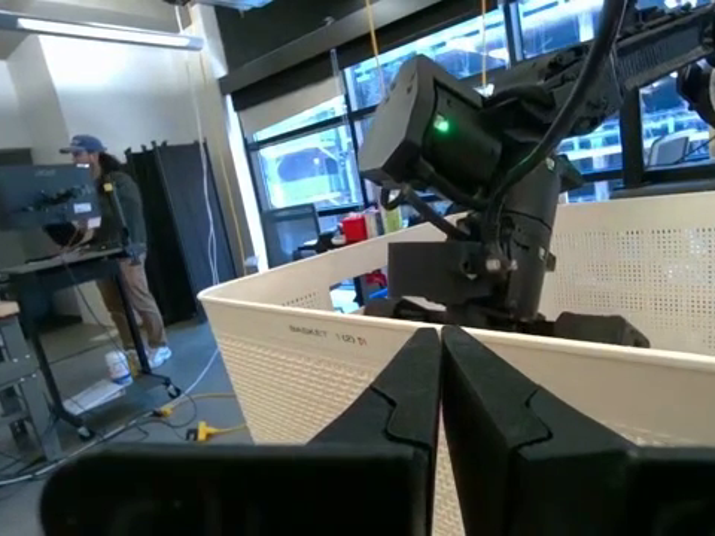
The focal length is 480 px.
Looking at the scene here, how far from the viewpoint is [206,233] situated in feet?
15.254

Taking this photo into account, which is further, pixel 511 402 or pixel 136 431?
pixel 136 431

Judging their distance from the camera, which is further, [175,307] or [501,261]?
[175,307]

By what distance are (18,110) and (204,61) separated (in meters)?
1.610

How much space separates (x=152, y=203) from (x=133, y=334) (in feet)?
5.429

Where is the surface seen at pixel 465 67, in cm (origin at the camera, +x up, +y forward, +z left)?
(152.4, 362.0, -82.5)

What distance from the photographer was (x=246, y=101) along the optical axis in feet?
16.045

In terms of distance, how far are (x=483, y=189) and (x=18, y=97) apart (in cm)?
519.2

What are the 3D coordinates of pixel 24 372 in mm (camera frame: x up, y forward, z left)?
(-546, 2598, 1723)

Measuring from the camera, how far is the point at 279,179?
4894 millimetres

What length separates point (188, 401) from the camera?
2969mm

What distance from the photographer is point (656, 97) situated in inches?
109.78

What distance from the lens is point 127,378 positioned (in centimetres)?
313.3

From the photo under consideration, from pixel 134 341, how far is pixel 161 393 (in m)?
0.406

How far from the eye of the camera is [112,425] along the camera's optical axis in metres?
2.795

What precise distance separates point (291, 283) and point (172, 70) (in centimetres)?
509.5

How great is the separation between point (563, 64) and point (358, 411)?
11.07 inches

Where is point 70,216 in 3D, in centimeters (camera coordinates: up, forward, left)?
(33.7, 329.2, 188.2)

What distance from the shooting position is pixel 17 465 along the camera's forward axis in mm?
2593

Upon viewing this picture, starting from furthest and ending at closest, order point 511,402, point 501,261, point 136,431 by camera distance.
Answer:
point 136,431, point 501,261, point 511,402

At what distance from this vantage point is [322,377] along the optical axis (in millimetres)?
232

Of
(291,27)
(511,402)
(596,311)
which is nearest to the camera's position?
(511,402)
